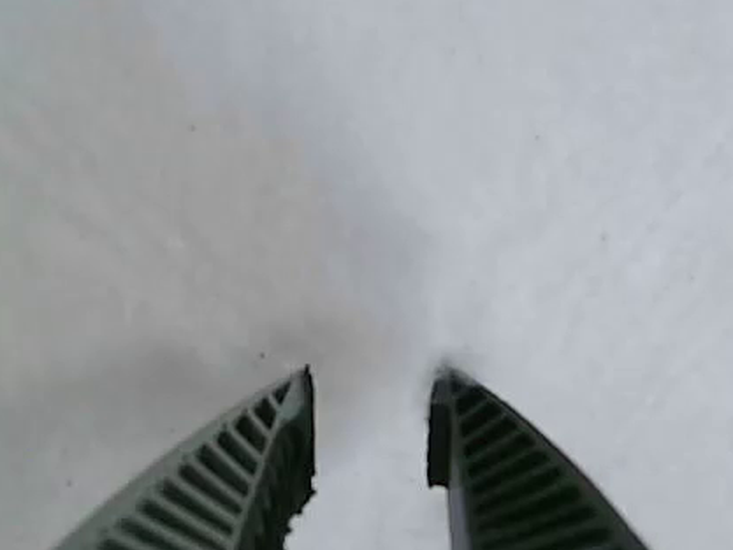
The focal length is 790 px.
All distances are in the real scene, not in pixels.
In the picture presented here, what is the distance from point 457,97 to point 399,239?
0.028m

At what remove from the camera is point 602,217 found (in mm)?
144

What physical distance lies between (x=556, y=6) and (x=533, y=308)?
5.6 centimetres

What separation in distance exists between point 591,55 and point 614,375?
58mm

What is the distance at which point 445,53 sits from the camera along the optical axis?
5.65 inches

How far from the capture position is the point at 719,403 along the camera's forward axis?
0.474ft

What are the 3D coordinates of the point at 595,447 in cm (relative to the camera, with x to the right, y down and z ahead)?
(4.1, 3.1, 14.3)

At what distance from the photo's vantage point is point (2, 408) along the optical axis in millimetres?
138

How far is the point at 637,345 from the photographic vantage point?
0.144 metres

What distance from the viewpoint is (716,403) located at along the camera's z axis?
14.4cm

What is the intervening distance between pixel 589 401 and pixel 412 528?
0.127 feet

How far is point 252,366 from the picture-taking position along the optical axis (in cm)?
13.9

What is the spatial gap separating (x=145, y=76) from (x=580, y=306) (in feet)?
0.290

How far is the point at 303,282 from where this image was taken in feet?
0.461

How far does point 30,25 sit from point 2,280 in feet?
0.149

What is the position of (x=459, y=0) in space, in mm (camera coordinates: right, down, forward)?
(17, -50, 144)

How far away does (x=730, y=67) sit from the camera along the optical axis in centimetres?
14.7

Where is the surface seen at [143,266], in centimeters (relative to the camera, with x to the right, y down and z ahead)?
(-3.9, -0.2, 13.9)
